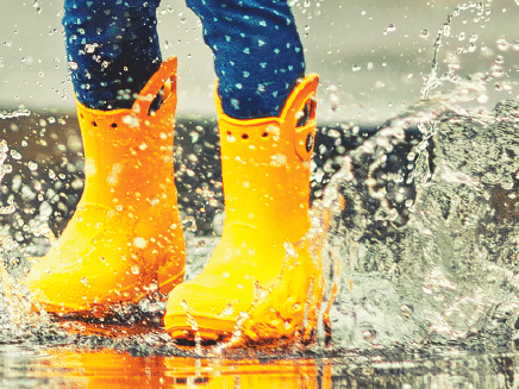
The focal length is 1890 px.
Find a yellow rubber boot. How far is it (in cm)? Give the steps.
Pixel: (260, 234)
Edges: (236, 344), (305, 77)
Size in pixels = sqrt((305 - 236)^2 + (344 - 77)^2) = 276 px
Real size ≈ 20.8 cm
Distance from the camera = focal length * real size / size in pixels = 1890 * 20.8 / 276 = 142.4 cm
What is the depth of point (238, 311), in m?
1.387
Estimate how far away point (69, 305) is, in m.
1.477
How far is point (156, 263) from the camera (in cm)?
153.1
